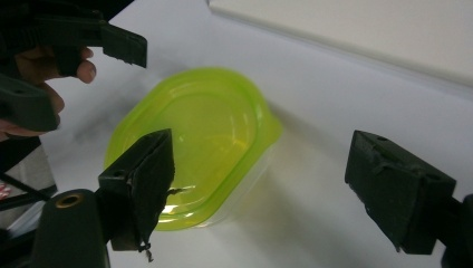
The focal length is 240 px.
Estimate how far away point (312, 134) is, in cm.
18.1
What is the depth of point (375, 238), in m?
0.14
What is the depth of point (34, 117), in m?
0.12
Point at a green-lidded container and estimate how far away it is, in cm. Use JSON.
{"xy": [205, 103], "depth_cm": 15.4}
